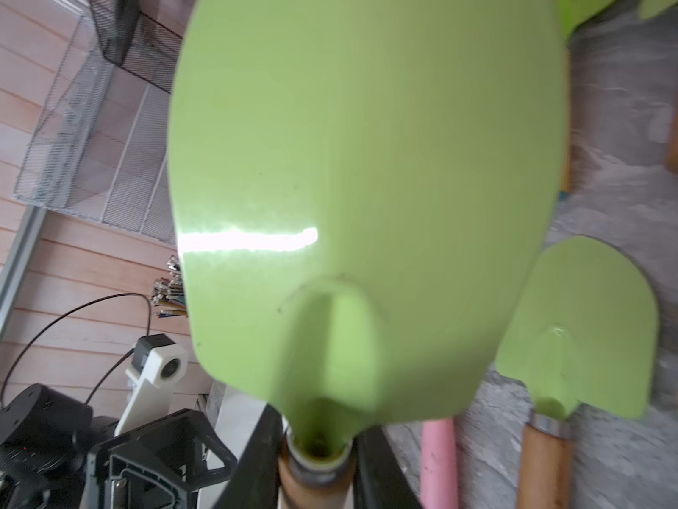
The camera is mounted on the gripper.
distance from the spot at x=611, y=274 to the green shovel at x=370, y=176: 19.8 cm
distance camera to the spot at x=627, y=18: 20.7 cm
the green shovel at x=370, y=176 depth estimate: 5.1 cm
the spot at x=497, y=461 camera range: 20.0 cm
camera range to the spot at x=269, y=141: 5.1 cm
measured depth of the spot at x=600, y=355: 16.6 cm
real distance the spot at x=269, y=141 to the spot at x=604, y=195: 23.1 cm
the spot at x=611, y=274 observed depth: 17.6 cm
